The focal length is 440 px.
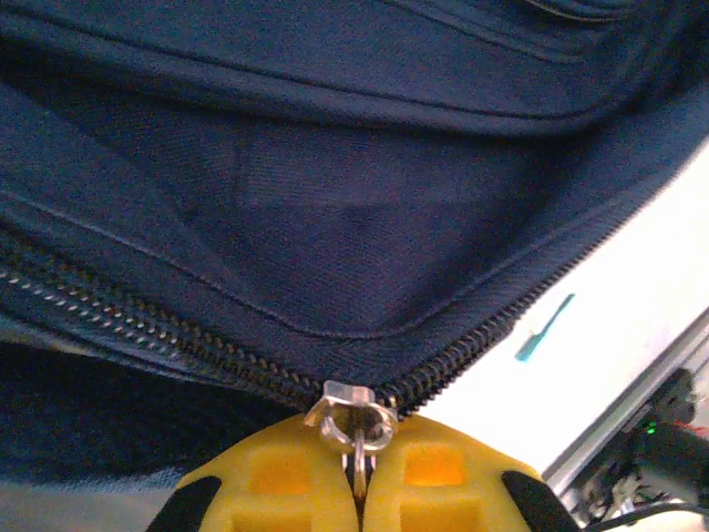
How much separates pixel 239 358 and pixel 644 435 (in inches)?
18.97

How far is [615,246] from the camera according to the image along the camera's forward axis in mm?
375

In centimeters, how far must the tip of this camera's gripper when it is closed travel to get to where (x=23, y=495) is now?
15.7

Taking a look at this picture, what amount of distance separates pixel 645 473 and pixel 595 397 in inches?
3.93

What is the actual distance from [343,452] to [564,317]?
328 millimetres

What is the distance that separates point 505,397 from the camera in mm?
331

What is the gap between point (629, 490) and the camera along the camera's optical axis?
1.406 feet

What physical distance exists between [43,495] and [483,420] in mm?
266

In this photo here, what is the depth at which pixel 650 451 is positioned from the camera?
1.357 feet

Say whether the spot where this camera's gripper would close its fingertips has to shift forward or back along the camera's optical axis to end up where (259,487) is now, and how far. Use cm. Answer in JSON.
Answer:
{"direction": "back", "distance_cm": 2.9}

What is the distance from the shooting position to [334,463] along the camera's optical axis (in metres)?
0.067

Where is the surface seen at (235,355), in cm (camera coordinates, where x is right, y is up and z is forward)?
(-2.5, -1.8, 8.9)

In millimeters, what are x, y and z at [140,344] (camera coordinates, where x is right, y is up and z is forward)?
(-43, -16, 86)

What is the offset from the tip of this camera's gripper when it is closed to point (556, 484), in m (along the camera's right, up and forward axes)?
(0.178, -0.161, 0.292)

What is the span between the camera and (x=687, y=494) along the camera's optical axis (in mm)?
384

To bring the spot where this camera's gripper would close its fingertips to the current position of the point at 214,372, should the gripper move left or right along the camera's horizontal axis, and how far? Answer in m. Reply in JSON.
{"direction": "left", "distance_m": 0.030}

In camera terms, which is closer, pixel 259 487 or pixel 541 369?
pixel 259 487

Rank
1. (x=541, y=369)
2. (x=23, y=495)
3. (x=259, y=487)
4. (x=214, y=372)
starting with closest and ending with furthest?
(x=259, y=487)
(x=214, y=372)
(x=23, y=495)
(x=541, y=369)

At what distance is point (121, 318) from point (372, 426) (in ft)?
0.175

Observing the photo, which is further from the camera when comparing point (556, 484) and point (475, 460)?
point (556, 484)

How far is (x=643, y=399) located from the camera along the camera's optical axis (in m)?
0.442

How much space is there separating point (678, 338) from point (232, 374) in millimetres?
532

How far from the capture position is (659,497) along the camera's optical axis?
0.426 meters

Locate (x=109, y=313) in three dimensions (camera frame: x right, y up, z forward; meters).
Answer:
(-0.049, -0.009, 0.085)

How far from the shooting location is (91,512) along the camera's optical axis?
0.179 metres

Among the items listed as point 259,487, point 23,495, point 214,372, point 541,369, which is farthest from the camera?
point 541,369

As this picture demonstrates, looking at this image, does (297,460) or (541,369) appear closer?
(297,460)
